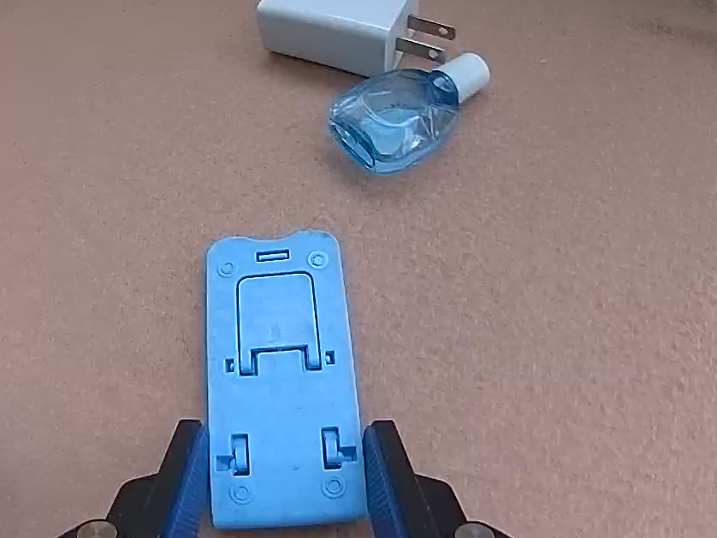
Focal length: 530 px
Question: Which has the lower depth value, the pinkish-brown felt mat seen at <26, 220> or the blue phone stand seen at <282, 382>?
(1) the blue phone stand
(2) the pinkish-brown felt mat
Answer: 1

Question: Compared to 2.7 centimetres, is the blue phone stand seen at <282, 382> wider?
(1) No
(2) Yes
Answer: 2

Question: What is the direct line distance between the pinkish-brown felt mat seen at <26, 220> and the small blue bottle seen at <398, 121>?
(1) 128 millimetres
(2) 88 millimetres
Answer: 1

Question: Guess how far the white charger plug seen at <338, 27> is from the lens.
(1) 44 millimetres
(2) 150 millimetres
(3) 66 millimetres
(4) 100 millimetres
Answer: 2

